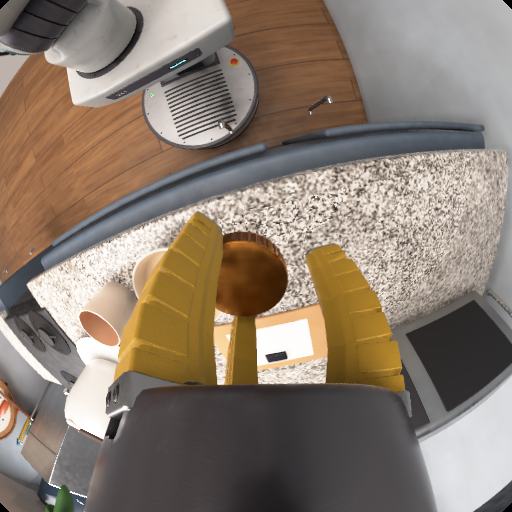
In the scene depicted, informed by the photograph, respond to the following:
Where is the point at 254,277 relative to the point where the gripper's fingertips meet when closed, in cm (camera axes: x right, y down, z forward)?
(-0.2, 0.1, -0.6)

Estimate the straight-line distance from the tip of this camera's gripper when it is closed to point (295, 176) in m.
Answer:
0.222

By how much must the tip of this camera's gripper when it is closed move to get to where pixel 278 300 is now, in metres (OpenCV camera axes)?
(0.014, 0.017, 0.002)

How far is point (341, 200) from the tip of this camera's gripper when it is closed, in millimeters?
249

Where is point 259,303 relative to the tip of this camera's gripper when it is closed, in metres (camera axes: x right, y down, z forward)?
(0.001, 0.019, 0.004)

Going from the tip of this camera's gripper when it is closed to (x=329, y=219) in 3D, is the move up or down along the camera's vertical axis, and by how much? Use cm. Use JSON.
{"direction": "up", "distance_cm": 7.2}

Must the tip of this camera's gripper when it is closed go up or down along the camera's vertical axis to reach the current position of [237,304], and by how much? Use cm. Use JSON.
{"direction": "down", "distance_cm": 2.0}

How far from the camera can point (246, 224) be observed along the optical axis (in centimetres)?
33.8

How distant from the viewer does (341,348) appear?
0.213 feet

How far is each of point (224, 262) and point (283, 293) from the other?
0.140 ft

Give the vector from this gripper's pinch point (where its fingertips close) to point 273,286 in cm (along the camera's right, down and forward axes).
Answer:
(1.0, 0.7, -0.3)

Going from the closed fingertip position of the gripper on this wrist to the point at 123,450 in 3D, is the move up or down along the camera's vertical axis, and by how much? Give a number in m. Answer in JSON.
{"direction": "down", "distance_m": 0.020}

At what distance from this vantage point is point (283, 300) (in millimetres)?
412

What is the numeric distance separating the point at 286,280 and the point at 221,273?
0.131ft

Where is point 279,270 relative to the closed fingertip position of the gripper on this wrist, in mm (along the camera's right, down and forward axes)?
(13, -3, -8)

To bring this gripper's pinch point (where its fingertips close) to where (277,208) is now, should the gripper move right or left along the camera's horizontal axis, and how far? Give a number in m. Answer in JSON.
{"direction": "right", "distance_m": 0.032}

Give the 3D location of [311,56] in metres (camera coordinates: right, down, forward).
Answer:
(0.315, -1.134, 0.812)

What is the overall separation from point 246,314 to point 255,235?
0.055 m

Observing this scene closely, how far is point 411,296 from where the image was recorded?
41.7 centimetres

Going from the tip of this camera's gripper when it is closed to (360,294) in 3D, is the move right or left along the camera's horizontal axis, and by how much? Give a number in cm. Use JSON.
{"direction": "right", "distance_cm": 4.3}
